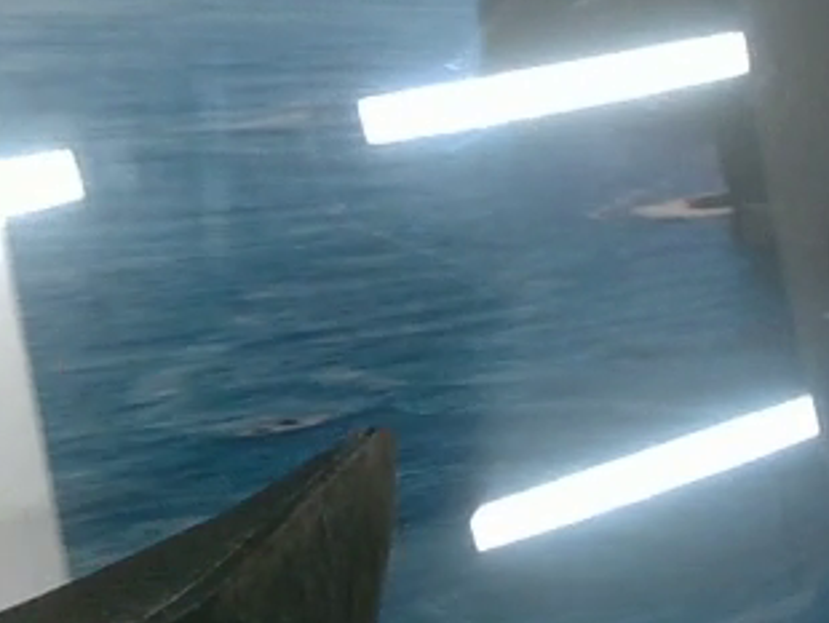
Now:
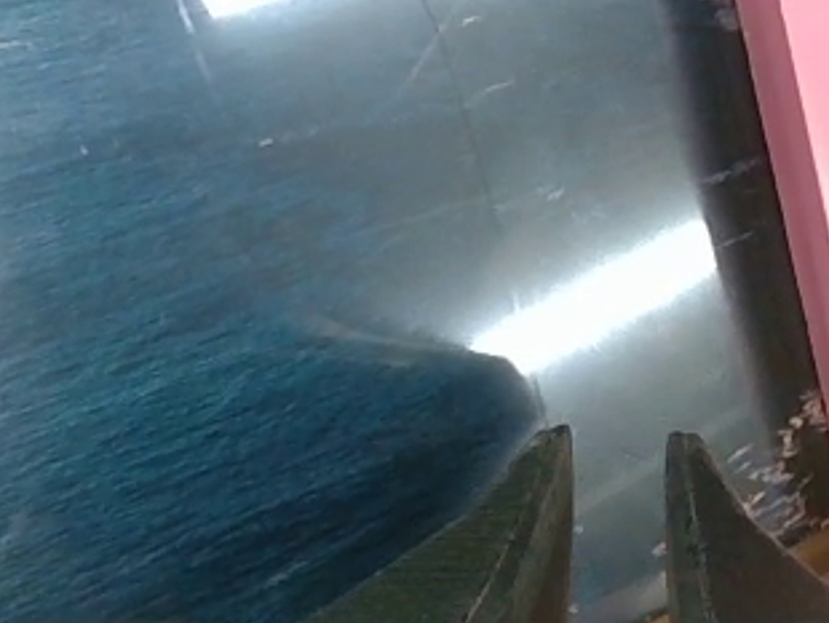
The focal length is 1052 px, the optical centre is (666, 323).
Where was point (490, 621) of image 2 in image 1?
on the gripper
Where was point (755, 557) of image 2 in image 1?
on the gripper
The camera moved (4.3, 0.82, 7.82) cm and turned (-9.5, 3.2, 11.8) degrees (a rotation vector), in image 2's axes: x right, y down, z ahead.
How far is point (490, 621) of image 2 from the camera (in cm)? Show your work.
Same point in image 1: it moves with the camera, so can't triangulate
Estimated depth ≈ 8.2 cm
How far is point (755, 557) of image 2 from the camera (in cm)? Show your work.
Same point in image 1: it moves with the camera, so can't triangulate
Estimated depth ≈ 9.7 cm
